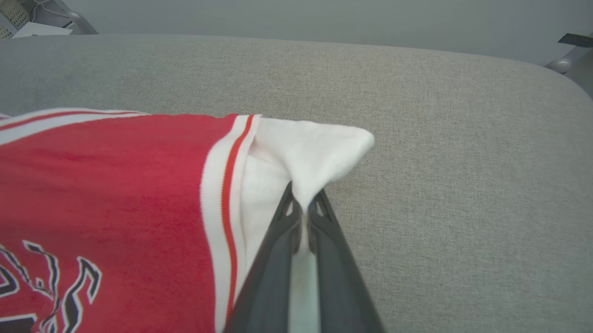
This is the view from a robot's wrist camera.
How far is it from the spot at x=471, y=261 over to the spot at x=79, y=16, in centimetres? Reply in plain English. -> The distance separating the spot at x=471, y=261 and the spot at x=79, y=16 is roughly 99.1 centimetres.
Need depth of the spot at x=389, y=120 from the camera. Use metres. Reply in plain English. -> The camera sees the spot at x=389, y=120 at a depth of 0.242 metres.
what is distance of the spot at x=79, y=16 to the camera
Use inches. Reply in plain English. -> The z-distance from the camera to the spot at x=79, y=16 is 23.6 inches.
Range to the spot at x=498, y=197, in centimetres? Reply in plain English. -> Along the camera's viewing axis, the spot at x=498, y=197 is 20.5 centimetres out.
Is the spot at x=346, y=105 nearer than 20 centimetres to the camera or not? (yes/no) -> No
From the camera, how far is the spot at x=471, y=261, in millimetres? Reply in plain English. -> Looking through the camera, the spot at x=471, y=261 is about 185 millimetres away.
